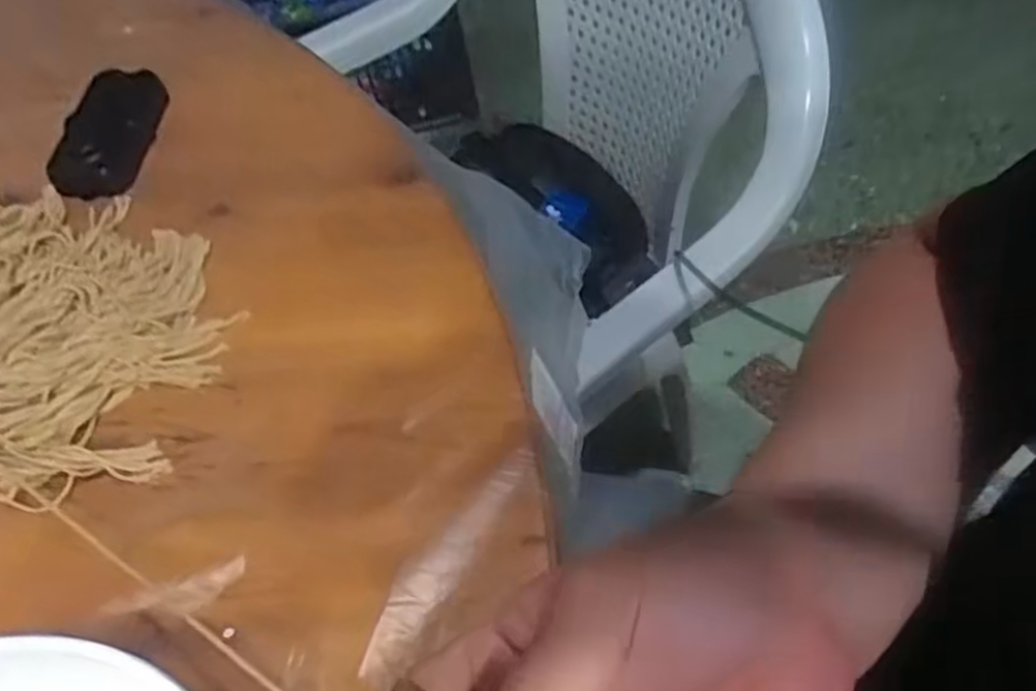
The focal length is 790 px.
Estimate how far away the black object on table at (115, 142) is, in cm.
51.4
